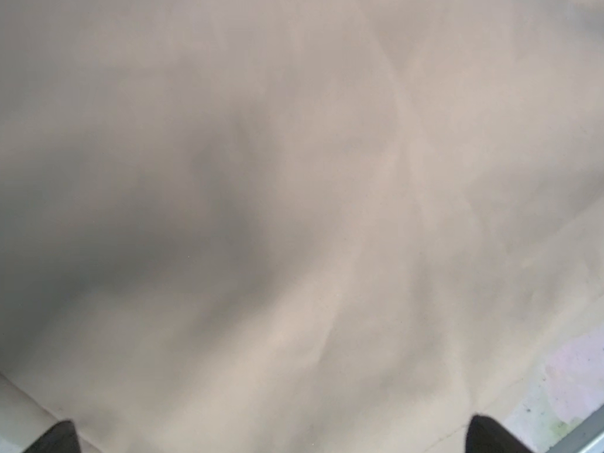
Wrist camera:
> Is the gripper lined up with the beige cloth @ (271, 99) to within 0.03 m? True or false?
false
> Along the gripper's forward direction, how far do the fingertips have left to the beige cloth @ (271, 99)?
3.1 in more.
